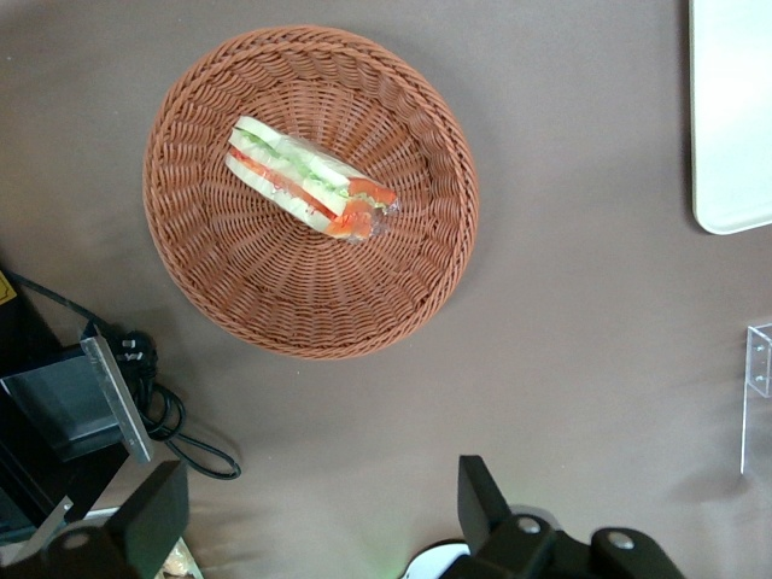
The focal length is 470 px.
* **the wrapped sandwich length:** 157 mm.
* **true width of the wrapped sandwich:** 52 mm.
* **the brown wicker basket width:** 291 mm.
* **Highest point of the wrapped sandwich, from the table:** 129 mm.
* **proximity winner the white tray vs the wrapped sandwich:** The wrapped sandwich.
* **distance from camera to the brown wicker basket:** 485 mm.
